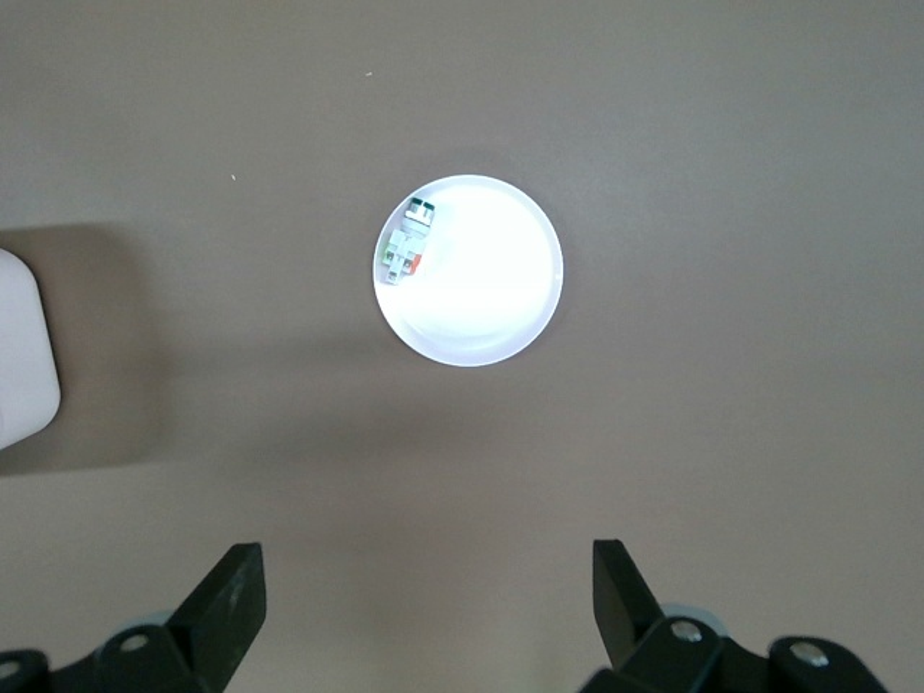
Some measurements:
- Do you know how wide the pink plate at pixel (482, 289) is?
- 18.6 cm
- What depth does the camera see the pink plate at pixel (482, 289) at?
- 56.1 cm
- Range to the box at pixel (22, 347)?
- 53.5 cm
